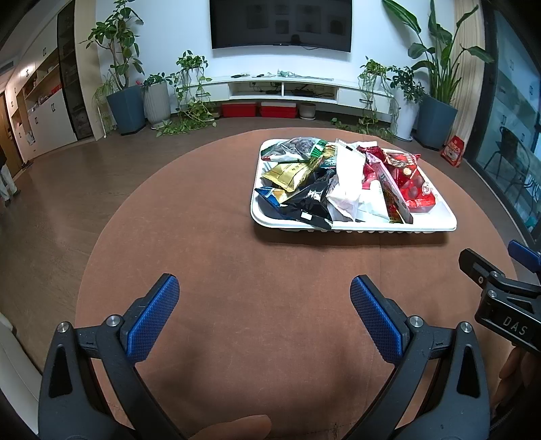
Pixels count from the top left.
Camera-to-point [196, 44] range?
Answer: Around 146.1 cm
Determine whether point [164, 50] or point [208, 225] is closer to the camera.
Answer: Point [208, 225]
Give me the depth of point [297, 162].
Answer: Around 25.0 cm
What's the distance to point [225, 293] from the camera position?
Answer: Around 18.5 cm
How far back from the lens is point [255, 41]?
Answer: Around 144.8 cm
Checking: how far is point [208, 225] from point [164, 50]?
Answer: Around 230.1 cm
